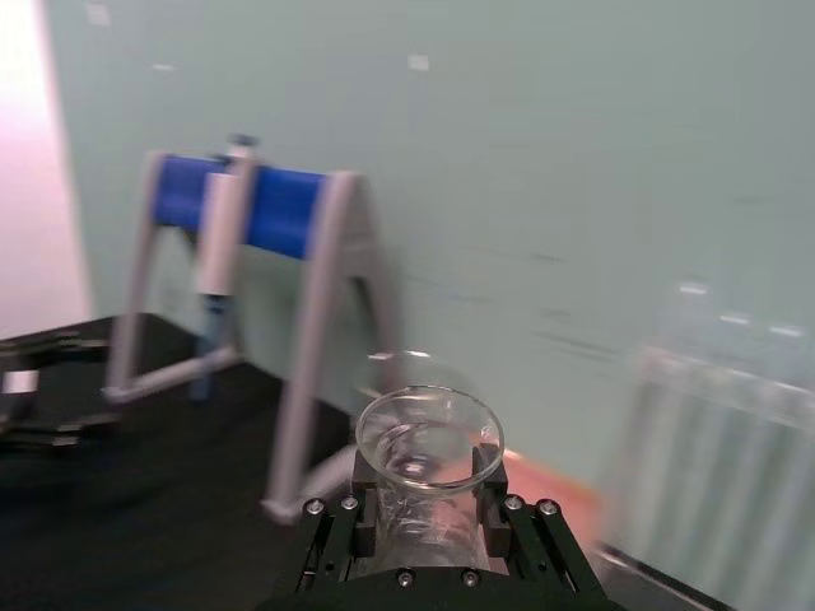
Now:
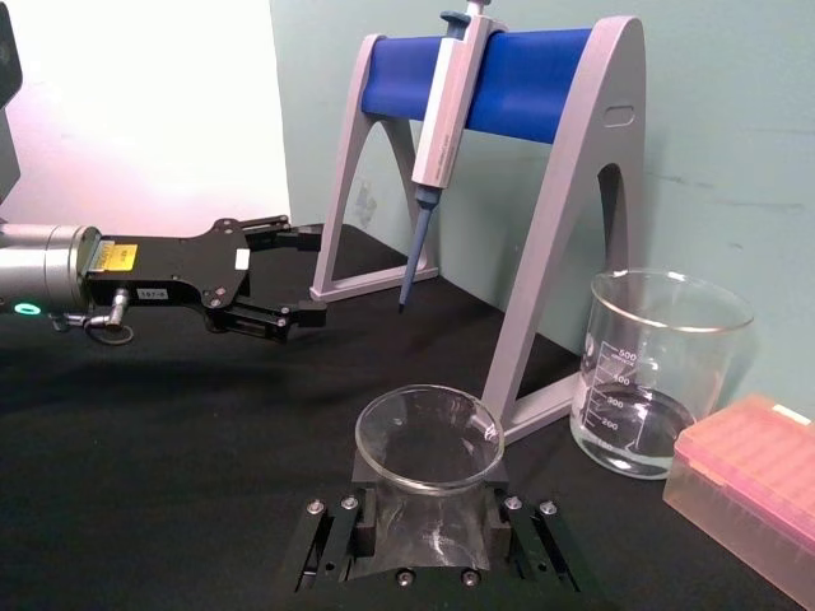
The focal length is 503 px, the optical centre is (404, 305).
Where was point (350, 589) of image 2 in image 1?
on the gripper
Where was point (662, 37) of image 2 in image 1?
[393, 175]
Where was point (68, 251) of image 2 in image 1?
out of view
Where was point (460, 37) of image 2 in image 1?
[229, 172]
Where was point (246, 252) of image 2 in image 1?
[24, 373]
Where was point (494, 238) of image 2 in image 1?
[290, 326]
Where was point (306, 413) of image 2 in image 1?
[99, 522]
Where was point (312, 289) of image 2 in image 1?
[112, 389]
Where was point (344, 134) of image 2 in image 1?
[136, 240]
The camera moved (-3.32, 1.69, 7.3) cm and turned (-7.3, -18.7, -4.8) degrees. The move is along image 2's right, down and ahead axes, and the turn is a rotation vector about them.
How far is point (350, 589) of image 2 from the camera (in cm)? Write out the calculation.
Same point in image 1: it moves with the camera, so can't triangulate
Depth by eye ≈ 10.3 cm
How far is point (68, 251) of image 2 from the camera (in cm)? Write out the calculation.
Same point in image 1: out of view, so can't triangulate
Depth by eye ≈ 30.0 cm
